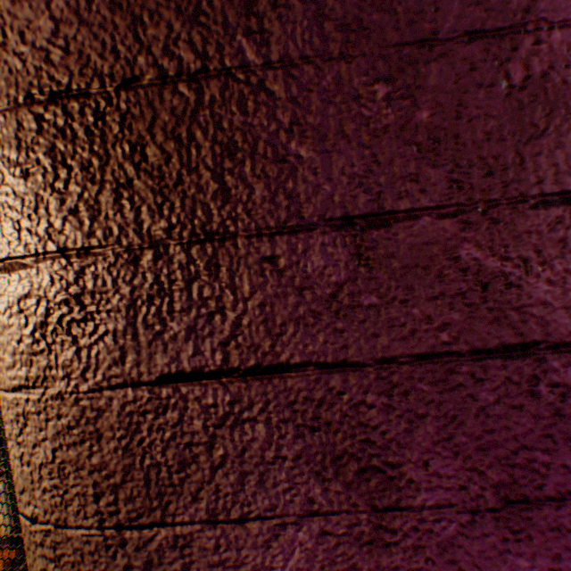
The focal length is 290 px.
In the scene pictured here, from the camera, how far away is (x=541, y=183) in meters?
0.71

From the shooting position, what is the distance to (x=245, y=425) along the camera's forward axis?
0.79 meters

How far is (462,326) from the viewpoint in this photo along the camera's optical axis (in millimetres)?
744

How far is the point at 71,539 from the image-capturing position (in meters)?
0.84

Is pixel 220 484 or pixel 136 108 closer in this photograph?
pixel 136 108

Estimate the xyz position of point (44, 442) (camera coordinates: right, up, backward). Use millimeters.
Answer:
(-706, -461, -835)

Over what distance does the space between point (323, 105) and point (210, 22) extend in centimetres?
36

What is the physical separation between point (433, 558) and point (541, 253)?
87 centimetres

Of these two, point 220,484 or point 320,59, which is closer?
point 320,59

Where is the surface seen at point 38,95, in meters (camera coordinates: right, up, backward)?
(-0.66, 0.50, -0.76)

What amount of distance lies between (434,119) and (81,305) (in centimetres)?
105

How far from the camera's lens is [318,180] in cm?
74

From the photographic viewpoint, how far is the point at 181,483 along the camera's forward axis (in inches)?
31.6

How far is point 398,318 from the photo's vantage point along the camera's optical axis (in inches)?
29.5

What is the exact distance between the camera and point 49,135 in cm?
76

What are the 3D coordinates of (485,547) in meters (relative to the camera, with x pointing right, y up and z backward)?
(0.55, -0.71, -0.78)

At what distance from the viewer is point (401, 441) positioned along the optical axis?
2.52ft

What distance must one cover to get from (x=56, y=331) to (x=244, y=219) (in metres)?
0.62

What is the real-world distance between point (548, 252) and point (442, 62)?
0.55 meters

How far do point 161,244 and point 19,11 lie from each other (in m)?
0.71

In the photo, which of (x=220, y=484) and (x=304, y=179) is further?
(x=220, y=484)
